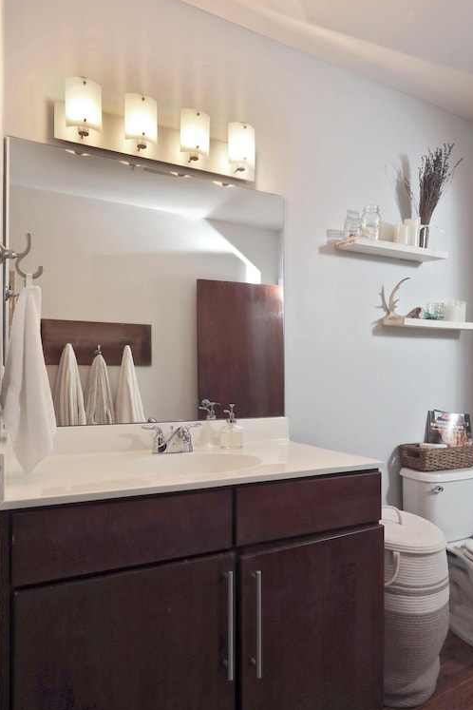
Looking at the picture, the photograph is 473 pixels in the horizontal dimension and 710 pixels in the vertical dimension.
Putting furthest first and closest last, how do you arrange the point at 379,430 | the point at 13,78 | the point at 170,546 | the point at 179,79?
the point at 379,430 > the point at 179,79 > the point at 13,78 > the point at 170,546

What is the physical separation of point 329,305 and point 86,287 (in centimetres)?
110

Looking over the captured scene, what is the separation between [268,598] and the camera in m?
1.33

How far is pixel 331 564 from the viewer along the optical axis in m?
1.45

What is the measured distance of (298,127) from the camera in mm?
2246

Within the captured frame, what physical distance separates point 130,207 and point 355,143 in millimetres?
1213

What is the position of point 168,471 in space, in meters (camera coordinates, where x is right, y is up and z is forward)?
(-0.22, -0.39, 1.61)

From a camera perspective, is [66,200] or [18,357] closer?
[18,357]

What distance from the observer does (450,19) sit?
211cm

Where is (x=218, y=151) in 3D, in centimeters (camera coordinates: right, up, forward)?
(-7, 82, 203)

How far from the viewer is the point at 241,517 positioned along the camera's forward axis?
4.30 ft

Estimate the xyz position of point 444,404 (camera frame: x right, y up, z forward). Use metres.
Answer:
(1.13, -0.27, 2.71)

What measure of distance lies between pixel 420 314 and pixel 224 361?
114 centimetres

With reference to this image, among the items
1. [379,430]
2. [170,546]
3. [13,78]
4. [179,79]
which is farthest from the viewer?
[379,430]

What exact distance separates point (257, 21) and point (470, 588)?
257cm

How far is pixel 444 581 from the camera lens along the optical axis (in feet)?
5.84

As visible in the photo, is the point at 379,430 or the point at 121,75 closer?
the point at 121,75

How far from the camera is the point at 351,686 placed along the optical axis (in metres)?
1.47

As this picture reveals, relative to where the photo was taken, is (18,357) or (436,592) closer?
(18,357)

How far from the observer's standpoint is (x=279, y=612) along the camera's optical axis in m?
1.35

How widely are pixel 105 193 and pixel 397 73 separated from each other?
1600 millimetres

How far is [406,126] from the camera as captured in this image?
2.61 m

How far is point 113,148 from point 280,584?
1550 mm
